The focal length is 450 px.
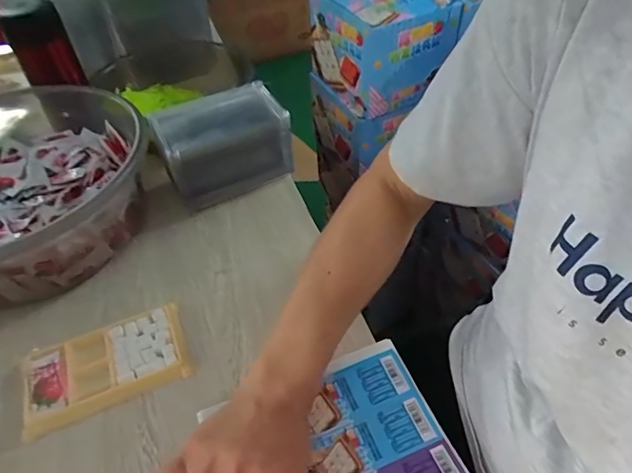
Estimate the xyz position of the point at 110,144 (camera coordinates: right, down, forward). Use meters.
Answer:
(-0.240, -0.108, 0.525)

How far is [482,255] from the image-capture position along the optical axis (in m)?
0.788

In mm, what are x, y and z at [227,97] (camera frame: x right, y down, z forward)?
(-106, -167, 538)

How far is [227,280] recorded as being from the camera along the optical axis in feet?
1.512

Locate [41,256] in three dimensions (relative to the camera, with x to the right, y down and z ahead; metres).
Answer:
(-0.247, 0.018, 0.404)

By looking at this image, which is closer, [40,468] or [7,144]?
[40,468]

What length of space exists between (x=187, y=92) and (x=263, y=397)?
1.791 feet

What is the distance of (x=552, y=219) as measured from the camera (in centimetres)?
23.3

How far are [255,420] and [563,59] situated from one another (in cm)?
27.5

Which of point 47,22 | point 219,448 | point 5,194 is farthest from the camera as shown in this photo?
point 47,22

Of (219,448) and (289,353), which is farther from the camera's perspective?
(289,353)

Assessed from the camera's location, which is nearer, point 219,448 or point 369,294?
point 219,448

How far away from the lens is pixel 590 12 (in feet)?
0.666

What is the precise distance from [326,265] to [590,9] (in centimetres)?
23.3

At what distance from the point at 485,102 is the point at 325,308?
187 millimetres

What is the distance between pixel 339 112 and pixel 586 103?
536 millimetres

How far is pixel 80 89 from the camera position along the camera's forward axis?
0.548m

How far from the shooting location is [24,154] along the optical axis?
0.563 meters

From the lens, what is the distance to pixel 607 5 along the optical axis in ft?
0.646

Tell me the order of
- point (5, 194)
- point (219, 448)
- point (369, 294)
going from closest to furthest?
point (219, 448) → point (369, 294) → point (5, 194)

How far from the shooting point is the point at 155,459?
1.135ft

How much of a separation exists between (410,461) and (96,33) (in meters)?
0.823

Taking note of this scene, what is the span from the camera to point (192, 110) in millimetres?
527
